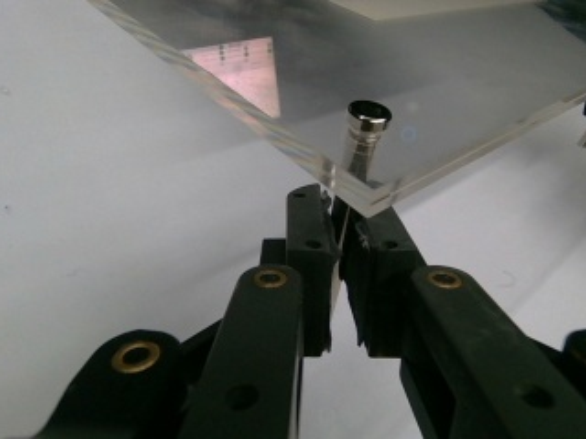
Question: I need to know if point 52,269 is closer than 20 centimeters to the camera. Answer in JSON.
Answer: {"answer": true}

